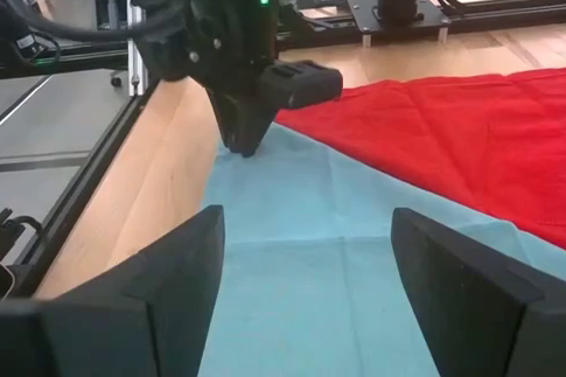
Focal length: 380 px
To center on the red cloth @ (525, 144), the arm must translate right.
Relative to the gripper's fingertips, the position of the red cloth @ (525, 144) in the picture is higher.
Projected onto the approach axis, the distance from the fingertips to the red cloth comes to 219 millimetres.
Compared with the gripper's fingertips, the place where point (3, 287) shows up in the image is lower.
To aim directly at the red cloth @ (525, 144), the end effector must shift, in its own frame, down.
